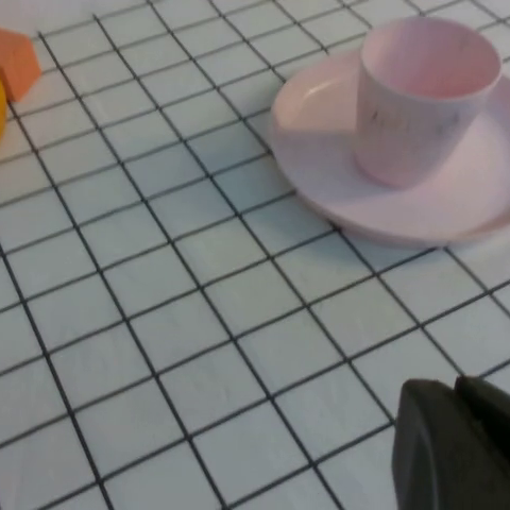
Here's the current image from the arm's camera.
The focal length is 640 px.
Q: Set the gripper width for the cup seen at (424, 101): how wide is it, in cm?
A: 7.1 cm
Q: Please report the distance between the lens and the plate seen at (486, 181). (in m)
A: 0.421 m
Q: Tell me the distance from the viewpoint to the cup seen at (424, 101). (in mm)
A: 351 mm
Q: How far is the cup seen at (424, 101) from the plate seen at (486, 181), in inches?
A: 4.0 in
